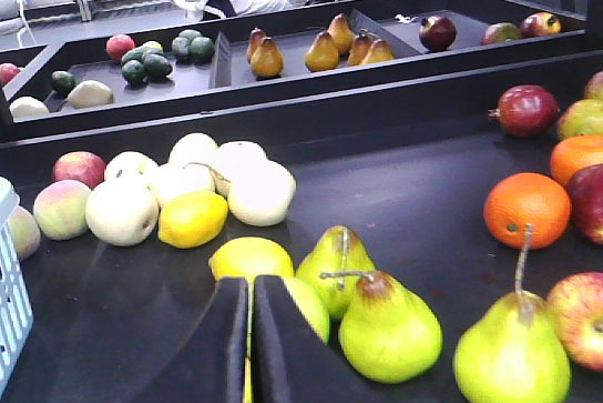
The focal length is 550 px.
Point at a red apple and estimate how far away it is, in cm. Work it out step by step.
Position in the image: (574, 299)
Edges: (575, 274), (575, 361)
Apparent size = 361 - 274 = 87 px
Real size ≈ 6.3 cm
Distance from the camera = focal length * real size / apparent size = 550 * 6.3 / 87 = 39.8 cm
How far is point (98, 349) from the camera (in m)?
0.519
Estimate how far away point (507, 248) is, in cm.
57.0
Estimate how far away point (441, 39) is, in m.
1.213
